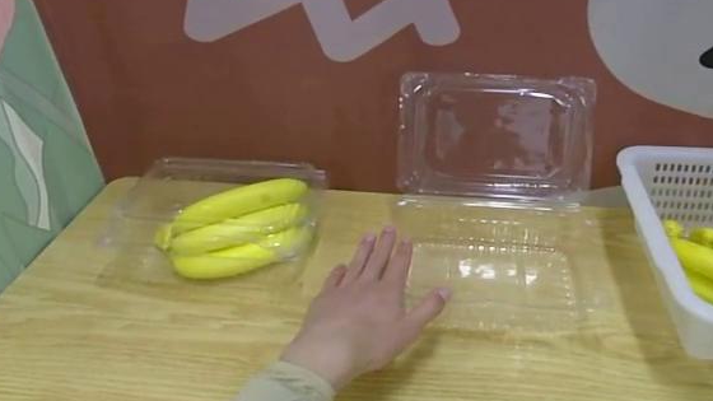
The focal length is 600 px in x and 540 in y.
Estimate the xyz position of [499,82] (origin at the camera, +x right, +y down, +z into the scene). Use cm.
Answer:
(15.5, -14.1, 62.7)

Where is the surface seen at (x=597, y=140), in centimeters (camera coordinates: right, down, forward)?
(26.1, -7.2, 62.7)

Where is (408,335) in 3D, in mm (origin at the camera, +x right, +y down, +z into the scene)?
(41, 115, 481)

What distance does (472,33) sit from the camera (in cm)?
59.7

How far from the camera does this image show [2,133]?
621 millimetres

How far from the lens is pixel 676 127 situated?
2.038 feet

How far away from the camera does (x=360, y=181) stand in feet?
2.556

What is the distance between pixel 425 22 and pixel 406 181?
7.79 inches

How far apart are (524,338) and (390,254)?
151mm

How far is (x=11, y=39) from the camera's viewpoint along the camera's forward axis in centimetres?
60.9

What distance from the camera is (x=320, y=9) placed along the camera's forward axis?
59.6 cm

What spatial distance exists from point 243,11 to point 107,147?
30.1 cm

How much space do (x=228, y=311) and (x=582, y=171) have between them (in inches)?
15.78

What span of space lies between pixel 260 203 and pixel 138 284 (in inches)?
6.23

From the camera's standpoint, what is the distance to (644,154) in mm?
629

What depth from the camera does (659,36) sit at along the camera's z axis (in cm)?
56.2

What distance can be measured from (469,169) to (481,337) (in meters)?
0.211

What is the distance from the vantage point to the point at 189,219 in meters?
0.641
